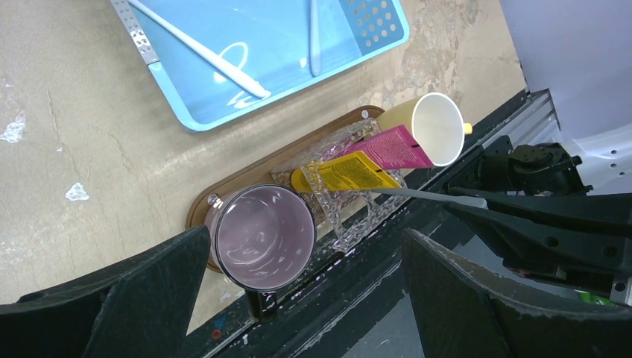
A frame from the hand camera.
Euclidean distance to the tray near <253, 174> from fingertips - 219 mm
the pink toothpaste tube near <391, 148> forward separation from the gripper tips along the gripper's pointing direction - 128 mm
required lateral move for the pink toothpaste tube near <391, 148> - right
